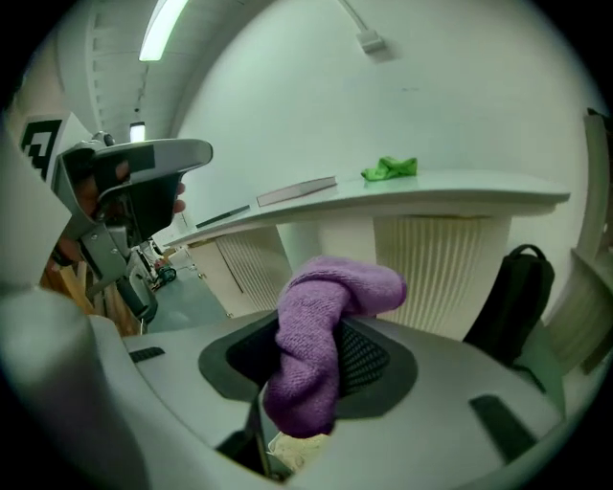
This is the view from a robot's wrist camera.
From this vantage point, how far off is the spot at pixel (222, 233) in m? No need to be exact. Format: JSON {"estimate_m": 0.28}
From this vantage point, how far off is the spot at pixel (248, 248) in m? No need to be exact. Format: JSON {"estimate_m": 0.47}
From this vantage point, how far off is the spot at pixel (366, 237) in m? No need to be exact. Format: JSON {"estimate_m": 0.64}
